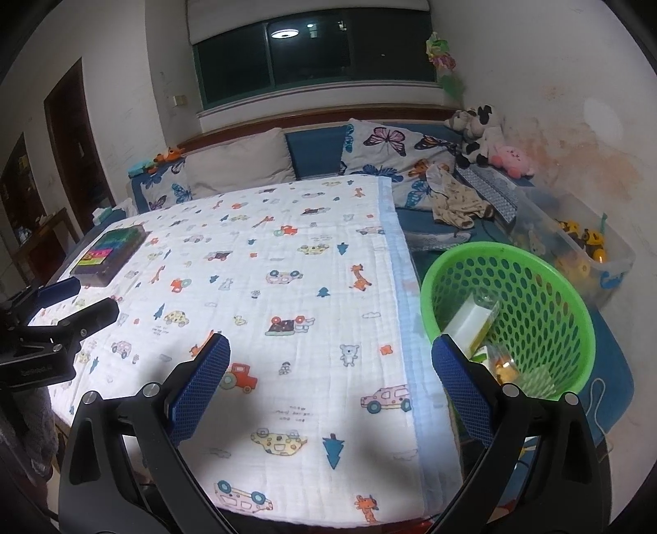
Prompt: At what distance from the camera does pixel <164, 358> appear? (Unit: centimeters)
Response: 25.5 centimetres

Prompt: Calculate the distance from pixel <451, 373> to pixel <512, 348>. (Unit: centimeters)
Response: 42.3 centimetres

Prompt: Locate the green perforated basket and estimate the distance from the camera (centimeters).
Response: <534, 284>, 31.4 centimetres

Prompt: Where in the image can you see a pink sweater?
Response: no pink sweater in this image

